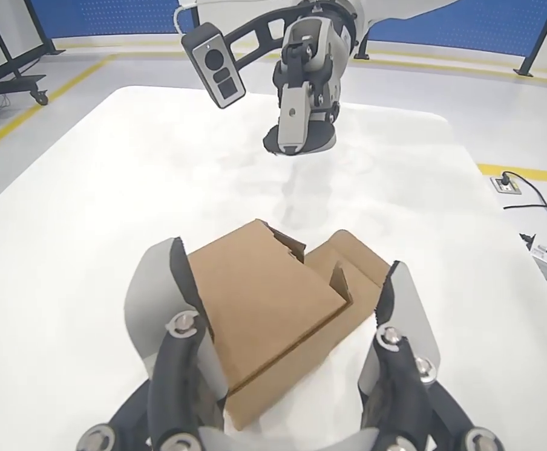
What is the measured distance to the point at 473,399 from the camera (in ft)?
0.59

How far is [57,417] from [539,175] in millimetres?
2029

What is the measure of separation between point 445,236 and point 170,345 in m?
0.31

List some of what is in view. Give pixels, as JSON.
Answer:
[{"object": "carton", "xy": [264, 308]}]

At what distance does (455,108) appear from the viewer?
2.00 meters

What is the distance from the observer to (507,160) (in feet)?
5.03

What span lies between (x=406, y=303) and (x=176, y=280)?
0.08 m

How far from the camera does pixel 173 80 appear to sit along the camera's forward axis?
237.3 centimetres

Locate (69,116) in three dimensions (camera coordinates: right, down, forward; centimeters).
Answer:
(-129.4, -69.2, 194.4)

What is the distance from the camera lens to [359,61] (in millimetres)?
2710

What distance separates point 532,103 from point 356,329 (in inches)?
113.12

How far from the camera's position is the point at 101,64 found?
2674 millimetres

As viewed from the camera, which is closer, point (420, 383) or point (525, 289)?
point (420, 383)

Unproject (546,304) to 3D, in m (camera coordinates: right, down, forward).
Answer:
(0.256, 0.071, 0.240)

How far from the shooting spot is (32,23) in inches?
110.95

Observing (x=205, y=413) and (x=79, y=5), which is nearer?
(x=205, y=413)

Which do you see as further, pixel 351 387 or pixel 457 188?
pixel 457 188

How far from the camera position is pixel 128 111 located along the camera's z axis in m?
0.49
